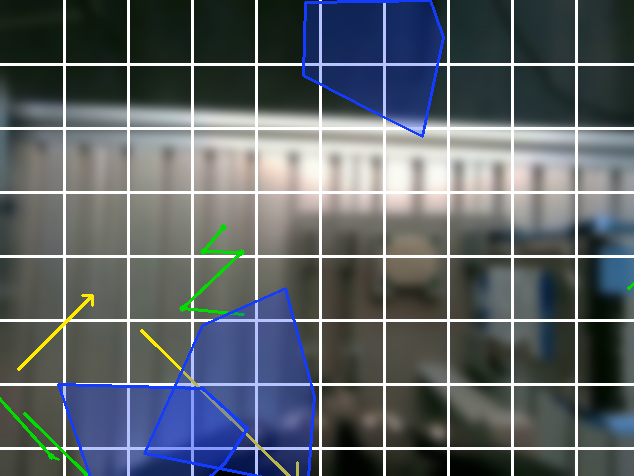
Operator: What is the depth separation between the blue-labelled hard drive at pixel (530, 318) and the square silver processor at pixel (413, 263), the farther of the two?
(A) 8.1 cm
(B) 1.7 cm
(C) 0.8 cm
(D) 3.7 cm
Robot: (A) 8.1 cm
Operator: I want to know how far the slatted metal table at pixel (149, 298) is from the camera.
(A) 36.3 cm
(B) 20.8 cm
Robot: (A) 36.3 cm
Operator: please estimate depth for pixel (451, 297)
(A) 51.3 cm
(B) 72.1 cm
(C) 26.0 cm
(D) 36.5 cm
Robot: (D) 36.5 cm
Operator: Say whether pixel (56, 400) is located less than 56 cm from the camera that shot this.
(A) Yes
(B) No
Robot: (A) Yes
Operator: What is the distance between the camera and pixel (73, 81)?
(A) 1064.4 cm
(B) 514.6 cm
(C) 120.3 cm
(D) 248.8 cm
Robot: (C) 120.3 cm
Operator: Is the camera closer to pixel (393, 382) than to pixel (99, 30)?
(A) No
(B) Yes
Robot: (B) Yes
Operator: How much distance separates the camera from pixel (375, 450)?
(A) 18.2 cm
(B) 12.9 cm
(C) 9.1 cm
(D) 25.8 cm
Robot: (C) 9.1 cm
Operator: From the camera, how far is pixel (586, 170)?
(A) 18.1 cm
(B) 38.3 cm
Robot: (B) 38.3 cm
